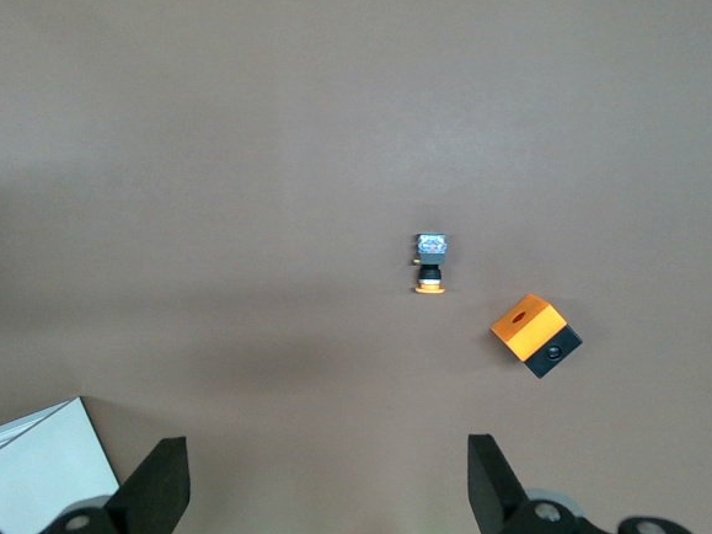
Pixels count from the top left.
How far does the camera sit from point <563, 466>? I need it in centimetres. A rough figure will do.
68 cm
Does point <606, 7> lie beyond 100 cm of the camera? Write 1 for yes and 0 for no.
0
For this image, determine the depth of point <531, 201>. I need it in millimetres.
627 mm
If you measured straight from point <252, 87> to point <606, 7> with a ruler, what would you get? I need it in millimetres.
458 mm
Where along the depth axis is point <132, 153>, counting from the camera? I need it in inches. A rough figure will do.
25 in
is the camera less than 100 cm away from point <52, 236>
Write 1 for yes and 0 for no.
1
